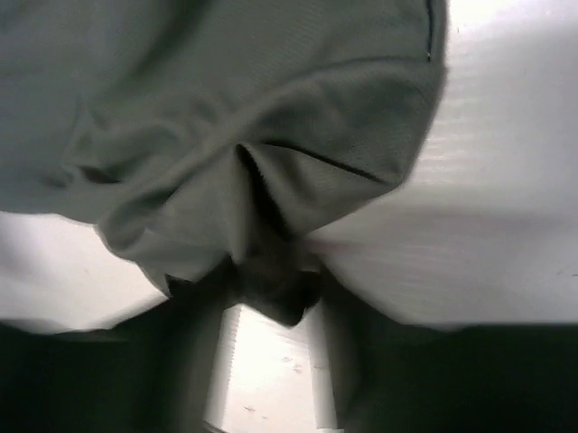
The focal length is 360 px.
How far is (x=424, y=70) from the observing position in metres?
0.099

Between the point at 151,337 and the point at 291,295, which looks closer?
the point at 151,337

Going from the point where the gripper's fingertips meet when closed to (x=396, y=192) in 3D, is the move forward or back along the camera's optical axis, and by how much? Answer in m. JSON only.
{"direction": "back", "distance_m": 0.028}

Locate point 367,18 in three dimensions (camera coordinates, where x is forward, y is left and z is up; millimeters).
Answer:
(100, -22, 58)

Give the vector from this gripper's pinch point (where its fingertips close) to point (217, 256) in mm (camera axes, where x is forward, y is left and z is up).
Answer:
(11, 26, 1)

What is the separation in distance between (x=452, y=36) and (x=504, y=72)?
17 millimetres

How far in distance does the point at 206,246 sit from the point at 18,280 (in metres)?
0.296

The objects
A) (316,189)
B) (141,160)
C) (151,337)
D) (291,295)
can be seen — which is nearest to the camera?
(151,337)

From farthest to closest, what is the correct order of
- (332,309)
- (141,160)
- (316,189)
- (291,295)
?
(141,160) → (291,295) → (316,189) → (332,309)

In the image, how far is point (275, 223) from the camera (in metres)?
0.138

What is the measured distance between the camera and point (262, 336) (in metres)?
0.194

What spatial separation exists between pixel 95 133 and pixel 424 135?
6.20 inches

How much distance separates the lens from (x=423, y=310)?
0.451 ft

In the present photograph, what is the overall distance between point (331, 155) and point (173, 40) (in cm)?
7.6

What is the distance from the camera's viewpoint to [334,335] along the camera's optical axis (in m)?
0.078

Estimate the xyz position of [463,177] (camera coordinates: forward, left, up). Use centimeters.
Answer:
(10.9, -5.4, 1.4)

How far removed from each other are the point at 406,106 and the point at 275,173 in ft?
0.159

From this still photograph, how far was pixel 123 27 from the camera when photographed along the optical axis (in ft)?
0.455

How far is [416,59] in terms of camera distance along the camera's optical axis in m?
0.099

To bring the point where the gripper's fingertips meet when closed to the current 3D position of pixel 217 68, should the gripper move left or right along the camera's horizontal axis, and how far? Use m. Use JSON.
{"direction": "left", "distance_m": 0.020}

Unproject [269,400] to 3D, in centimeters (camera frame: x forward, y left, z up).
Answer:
(22.1, 1.2, -11.2)

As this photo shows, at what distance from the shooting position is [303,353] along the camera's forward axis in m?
0.184

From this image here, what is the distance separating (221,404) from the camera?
0.827ft

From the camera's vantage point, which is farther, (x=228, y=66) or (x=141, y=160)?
(x=141, y=160)

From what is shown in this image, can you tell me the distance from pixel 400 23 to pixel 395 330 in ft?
0.268

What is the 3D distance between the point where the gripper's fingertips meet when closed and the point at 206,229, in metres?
0.033

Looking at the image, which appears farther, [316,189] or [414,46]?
[316,189]
